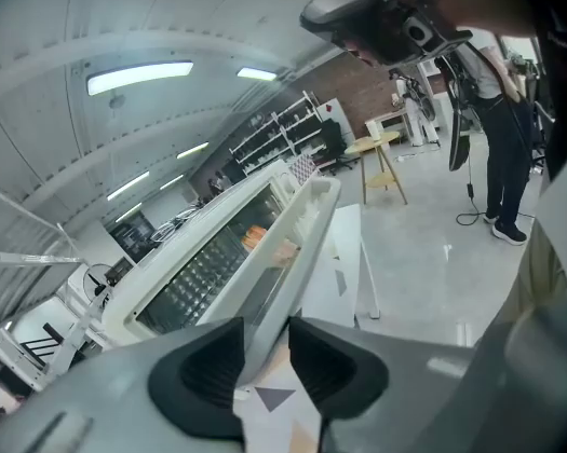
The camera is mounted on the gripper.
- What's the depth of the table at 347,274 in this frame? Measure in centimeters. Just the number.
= 35.6
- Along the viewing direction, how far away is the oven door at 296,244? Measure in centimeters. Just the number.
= 38.4
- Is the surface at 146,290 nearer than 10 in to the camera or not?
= Yes
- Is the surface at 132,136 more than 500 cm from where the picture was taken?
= No
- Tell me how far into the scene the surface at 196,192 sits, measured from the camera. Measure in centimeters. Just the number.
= 472.5
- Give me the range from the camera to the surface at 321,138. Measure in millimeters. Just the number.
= 3807
